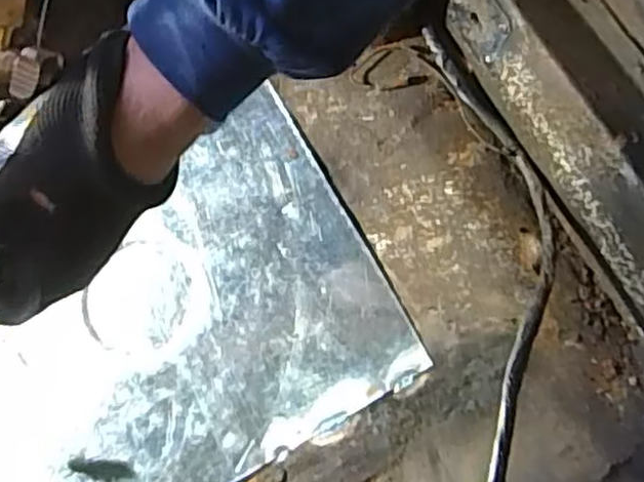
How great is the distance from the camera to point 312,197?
52.7cm

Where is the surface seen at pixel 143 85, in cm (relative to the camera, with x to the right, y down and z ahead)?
(-7.4, -6.5, 29.3)

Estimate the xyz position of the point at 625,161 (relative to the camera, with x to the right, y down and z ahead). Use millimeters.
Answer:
(171, -47, 414)

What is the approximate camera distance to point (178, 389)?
500mm

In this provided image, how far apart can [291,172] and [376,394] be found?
0.163 meters

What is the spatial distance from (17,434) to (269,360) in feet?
0.555

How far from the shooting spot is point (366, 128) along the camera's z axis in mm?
521

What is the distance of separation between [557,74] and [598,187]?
0.073 m

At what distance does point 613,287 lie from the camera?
47.6cm

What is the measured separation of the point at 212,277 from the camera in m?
0.519

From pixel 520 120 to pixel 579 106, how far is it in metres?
0.065

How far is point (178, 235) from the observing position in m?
0.524

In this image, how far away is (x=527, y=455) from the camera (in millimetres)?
459

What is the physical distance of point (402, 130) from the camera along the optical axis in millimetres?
510

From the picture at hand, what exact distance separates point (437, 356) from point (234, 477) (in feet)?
0.499

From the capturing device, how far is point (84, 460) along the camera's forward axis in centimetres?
48.6

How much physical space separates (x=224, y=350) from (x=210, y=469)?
0.243 ft

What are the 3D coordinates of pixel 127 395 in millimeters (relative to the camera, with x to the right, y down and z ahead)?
(-130, 100, 498)
